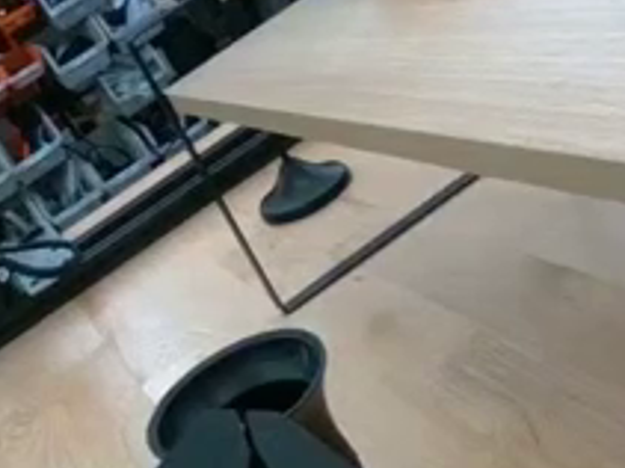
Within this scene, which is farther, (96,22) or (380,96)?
(96,22)

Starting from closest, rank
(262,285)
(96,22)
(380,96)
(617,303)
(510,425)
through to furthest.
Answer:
(380,96)
(510,425)
(617,303)
(262,285)
(96,22)

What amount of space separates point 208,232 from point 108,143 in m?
1.814

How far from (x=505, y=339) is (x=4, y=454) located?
31.7cm

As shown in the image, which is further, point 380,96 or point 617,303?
point 617,303

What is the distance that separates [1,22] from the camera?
7.531 ft

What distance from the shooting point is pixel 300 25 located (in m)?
0.470

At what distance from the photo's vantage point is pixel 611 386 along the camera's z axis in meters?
0.390

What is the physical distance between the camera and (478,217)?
1.831ft

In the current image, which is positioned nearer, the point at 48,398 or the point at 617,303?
the point at 617,303

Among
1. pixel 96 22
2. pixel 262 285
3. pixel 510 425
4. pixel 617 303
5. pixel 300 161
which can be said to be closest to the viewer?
pixel 510 425

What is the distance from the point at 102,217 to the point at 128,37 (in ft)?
5.163

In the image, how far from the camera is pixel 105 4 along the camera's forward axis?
2.332m

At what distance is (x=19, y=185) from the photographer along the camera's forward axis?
234.6cm

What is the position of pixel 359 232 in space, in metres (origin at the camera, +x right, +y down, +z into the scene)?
(0.026, 0.000, 0.610)

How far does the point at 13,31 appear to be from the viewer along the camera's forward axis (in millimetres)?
2312

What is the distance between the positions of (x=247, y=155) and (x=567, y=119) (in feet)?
1.898

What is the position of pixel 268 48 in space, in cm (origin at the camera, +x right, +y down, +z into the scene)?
(-2.3, -8.7, 46.1)

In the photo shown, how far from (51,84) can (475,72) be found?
2.213 metres

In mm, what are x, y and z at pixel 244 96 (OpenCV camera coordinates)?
(-31, -58, 412)

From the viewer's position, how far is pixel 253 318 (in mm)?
577

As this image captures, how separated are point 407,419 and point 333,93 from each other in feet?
0.500

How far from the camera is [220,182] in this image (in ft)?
2.640
